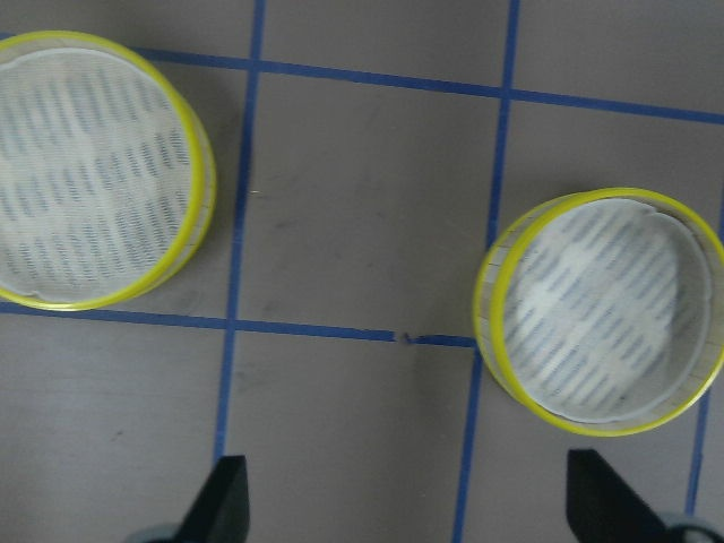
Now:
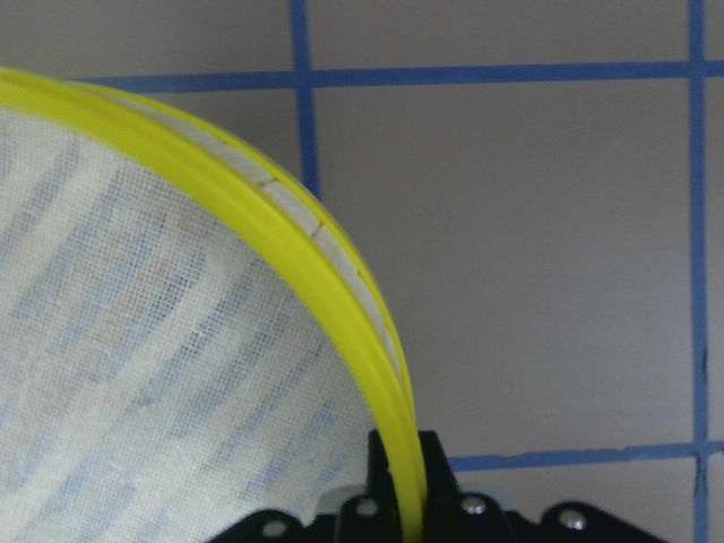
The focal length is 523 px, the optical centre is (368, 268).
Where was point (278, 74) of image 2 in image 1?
[488, 87]
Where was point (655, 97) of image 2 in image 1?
[707, 135]
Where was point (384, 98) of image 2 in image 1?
[548, 111]
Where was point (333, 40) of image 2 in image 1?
[523, 72]
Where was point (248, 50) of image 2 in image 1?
[472, 70]
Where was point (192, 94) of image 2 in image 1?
[434, 92]
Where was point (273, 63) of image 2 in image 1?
[485, 80]
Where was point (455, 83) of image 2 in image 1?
[591, 108]
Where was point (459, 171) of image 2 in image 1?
[587, 162]
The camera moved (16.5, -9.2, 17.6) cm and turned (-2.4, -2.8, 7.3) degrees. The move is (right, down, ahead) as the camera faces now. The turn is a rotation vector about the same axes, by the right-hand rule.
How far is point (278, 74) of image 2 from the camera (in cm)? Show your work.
Same point in image 1: (488, 87)
Lens distortion: small
Without the rotation = (488, 87) rotated by (2.4, 2.8, -7.3) degrees = (491, 44)
Disparity in x = 491 - 278 = 213 px
Pixels from centre = 491 - 368 = 123 px
Depth = (focal length * move right - pixels from centre * move ahead) / disparity = (523 * 16.5 - 123 * 17.6) / 213 = (8629.5 - 2164.8) / 213 = 6464.7 / 213 = 30.4 cm
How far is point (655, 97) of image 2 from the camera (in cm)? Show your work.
Same point in image 1: (707, 135)
Lens distortion: small
Without the rotation = (707, 135) rotated by (2.4, 2.8, -7.3) degrees = (727, 61)
Disparity in x = 727 - 655 = 72 px
Pixels from centre = 727 - 368 = 359 px
Depth = (focal length * move right - pixels from centre * move ahead) / disparity = (523 * 16.5 - 359 * 17.6) / 72 = (8629.5 - 6318.4) / 72 = 2311.1 / 72 = 32.1 cm
